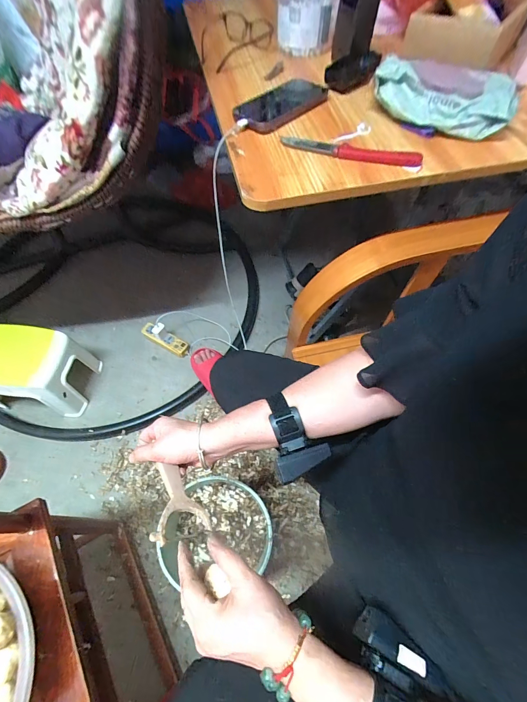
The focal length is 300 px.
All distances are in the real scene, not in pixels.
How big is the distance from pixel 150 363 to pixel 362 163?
86.7 cm

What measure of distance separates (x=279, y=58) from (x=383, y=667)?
97.8cm

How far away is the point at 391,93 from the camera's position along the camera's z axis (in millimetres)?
523

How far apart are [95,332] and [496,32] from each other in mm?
1202

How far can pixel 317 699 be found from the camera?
0.661 feet

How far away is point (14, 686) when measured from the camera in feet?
0.92

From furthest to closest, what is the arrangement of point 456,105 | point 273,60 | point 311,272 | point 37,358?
point 311,272, point 37,358, point 273,60, point 456,105

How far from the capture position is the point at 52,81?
2.917 feet

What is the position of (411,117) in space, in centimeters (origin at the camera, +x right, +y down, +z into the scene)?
(21.8, -33.5, 52.3)

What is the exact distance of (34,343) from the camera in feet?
2.82

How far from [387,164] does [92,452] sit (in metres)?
1.01

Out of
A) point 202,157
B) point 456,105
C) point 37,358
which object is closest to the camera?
point 456,105

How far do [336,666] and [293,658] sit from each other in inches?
1.35

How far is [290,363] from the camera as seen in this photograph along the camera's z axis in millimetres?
539

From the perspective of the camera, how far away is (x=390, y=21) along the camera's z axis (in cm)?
69.1

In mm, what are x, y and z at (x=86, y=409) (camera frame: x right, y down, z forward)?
(-599, 214, 971)

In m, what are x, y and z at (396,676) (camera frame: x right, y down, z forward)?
(0.111, 0.274, 0.222)

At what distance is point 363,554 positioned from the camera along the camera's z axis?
0.34 m

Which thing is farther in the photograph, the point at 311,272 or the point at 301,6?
the point at 311,272

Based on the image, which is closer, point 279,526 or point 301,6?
point 301,6

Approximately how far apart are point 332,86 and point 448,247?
1.131 ft

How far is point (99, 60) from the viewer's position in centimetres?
53.0

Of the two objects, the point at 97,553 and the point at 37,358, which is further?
the point at 37,358
